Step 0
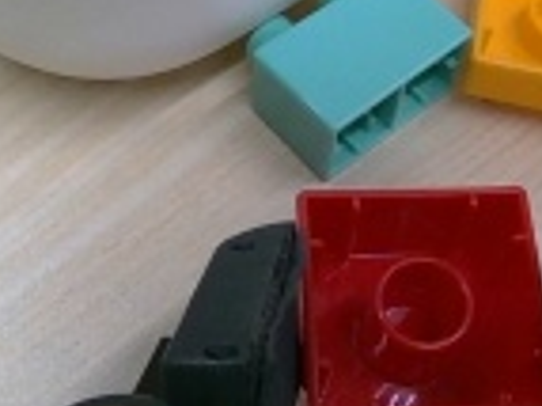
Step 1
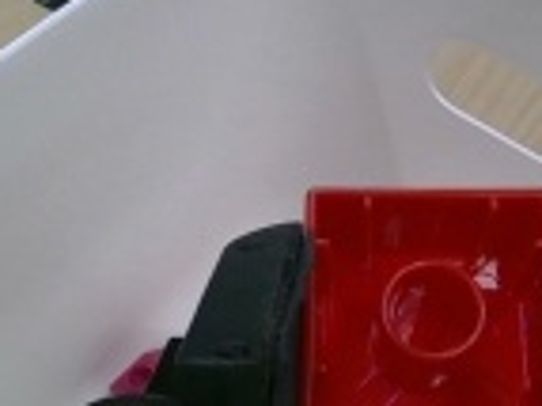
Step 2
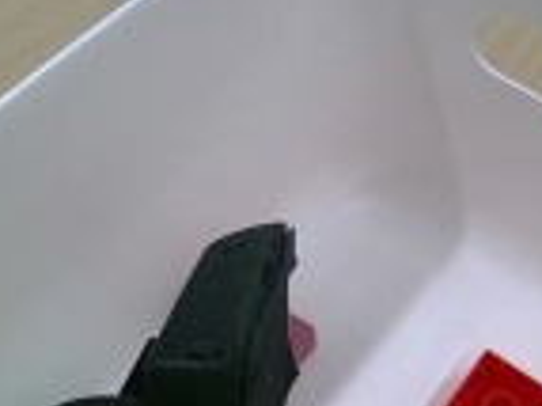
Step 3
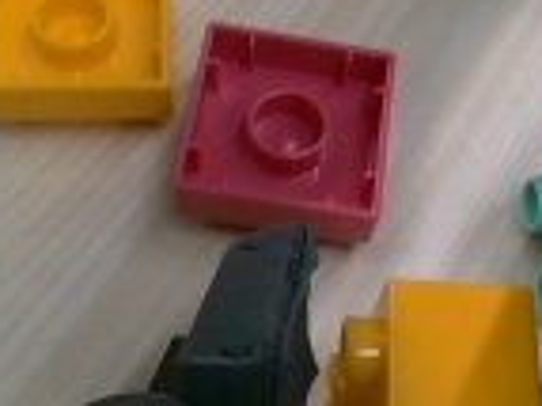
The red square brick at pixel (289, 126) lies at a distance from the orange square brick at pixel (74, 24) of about 1.6 in.
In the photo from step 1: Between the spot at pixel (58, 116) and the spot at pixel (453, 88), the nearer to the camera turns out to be the spot at pixel (58, 116).
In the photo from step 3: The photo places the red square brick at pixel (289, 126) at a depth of 5.4 in.
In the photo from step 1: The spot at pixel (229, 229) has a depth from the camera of 11.2 in.
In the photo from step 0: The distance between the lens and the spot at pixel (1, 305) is 5.0 in.
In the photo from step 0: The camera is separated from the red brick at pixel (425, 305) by 3.8 in.
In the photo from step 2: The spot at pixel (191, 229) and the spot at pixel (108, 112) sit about 2.8 in from each other.
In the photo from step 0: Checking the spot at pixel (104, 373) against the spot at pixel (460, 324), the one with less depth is the spot at pixel (460, 324).
